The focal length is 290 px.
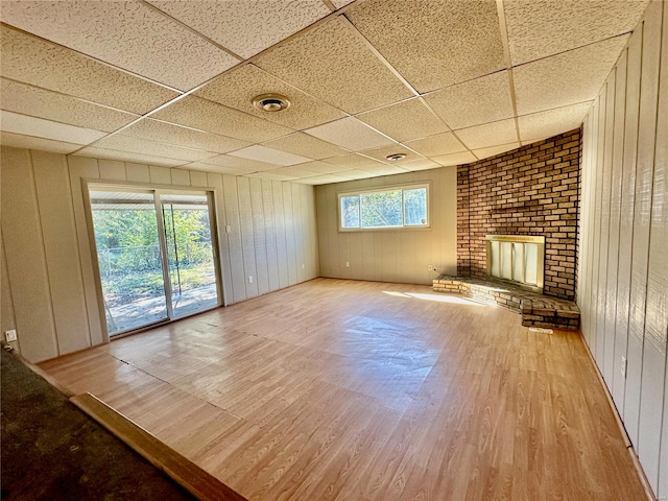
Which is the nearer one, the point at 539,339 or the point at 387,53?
the point at 387,53

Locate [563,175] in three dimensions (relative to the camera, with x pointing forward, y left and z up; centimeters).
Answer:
(366, -293, 95)

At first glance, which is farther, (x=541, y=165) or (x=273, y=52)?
(x=541, y=165)

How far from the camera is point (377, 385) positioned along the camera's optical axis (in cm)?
239

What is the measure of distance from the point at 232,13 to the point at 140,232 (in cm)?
358

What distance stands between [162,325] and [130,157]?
2.32 meters

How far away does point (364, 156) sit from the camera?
4148mm

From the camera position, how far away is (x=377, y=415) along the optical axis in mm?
2016

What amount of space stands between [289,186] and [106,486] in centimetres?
612

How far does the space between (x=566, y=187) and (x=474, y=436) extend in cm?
341

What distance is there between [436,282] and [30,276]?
5.62 m

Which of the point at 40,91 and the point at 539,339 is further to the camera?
the point at 539,339

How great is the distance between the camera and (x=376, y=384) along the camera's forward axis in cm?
241

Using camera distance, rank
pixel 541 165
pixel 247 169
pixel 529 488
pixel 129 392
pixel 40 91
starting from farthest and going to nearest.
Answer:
pixel 247 169 → pixel 541 165 → pixel 129 392 → pixel 40 91 → pixel 529 488

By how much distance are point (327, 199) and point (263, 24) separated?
558 centimetres

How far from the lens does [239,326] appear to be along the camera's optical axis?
398 cm

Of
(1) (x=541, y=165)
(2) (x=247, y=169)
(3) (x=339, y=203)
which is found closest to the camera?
(1) (x=541, y=165)

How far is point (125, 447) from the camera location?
68 centimetres

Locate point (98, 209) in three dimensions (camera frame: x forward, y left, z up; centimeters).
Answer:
(362, 297, 52)

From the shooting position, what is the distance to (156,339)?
12.0 feet

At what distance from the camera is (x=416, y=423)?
1.92 m

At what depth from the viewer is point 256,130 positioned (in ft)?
9.29

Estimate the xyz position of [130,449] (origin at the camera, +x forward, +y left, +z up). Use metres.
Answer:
(0.67, 0.48, -0.47)
